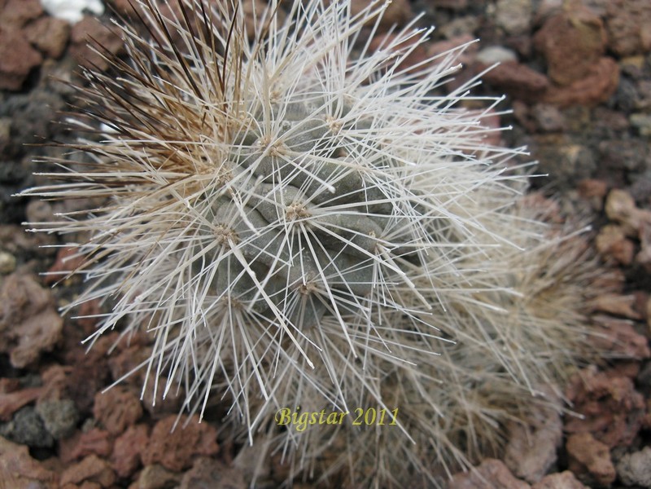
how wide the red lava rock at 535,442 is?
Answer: 1.2cm
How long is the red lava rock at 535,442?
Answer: 2.1cm
